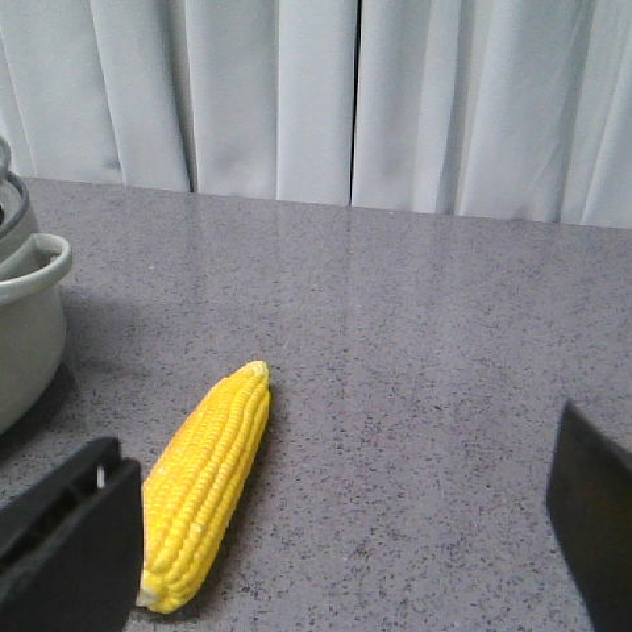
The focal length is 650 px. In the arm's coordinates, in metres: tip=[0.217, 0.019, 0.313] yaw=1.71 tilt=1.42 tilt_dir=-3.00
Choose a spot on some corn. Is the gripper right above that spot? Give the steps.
Corn: pixel (194, 483)
Where the gripper would land: below the picture
Offset right in the picture ≈ -0.074 m
Offset up in the picture ≈ 0.158 m
Picture right, in the arm's axes = (cos(yaw), sin(yaw)) = (cos(1.71), sin(1.71)) = (-0.139, 0.990)
Picture up, in the arm's axes = (-sin(yaw), cos(yaw)) = (-0.990, -0.139)
Move = offset right × picture right + offset up × picture up = -0.074 × (-0.139, 0.990) + 0.158 × (-0.990, -0.139) = (-0.146, -0.095) m
Target = tip + move = (0.217, 0.019) + (-0.146, -0.095) = (0.071, -0.076) m
Length of the move = √((-0.146)² + (-0.095)²) = 0.174 m
Lined up (within 0.02 m)? 0.174 ≥ 0.02, so no
